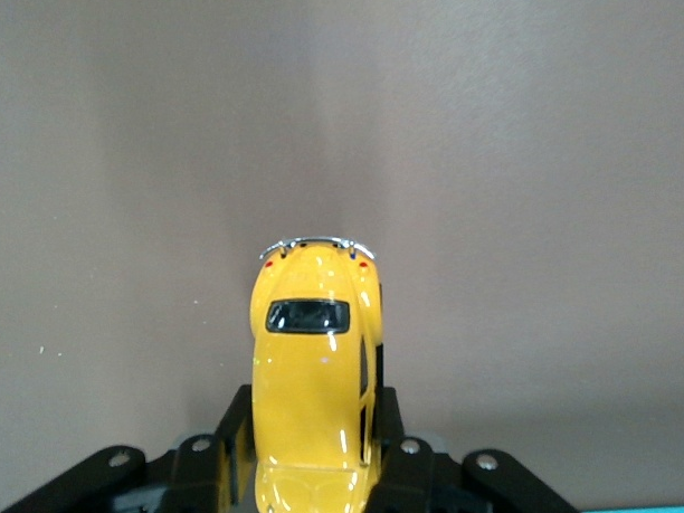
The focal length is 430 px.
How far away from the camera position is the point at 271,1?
0.210 metres

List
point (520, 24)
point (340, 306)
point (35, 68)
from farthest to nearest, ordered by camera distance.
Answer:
point (35, 68) > point (520, 24) > point (340, 306)

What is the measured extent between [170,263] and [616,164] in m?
0.230

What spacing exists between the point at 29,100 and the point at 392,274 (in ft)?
0.694

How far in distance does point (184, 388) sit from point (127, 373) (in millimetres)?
33

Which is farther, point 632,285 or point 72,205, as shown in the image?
point 72,205

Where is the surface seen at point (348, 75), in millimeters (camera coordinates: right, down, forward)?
(3, -89, 211)

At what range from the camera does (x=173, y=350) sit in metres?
0.237

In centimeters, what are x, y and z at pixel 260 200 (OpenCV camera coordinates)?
(-4.2, -2.9, 22.3)

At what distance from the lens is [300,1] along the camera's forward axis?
209mm

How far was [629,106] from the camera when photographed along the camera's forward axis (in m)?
0.201

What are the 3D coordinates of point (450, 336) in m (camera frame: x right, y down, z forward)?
(0.056, 0.041, 0.222)

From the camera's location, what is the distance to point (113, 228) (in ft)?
0.760

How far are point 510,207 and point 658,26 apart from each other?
10.5cm

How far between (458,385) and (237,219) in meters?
0.144

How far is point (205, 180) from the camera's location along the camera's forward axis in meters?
0.224

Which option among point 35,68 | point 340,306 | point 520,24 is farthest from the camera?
point 35,68

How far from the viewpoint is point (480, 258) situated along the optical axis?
216 mm

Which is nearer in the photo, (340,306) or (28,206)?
(340,306)

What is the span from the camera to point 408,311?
223 mm

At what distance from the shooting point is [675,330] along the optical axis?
0.694 ft

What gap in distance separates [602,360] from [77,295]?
0.921ft

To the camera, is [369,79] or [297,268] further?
[369,79]
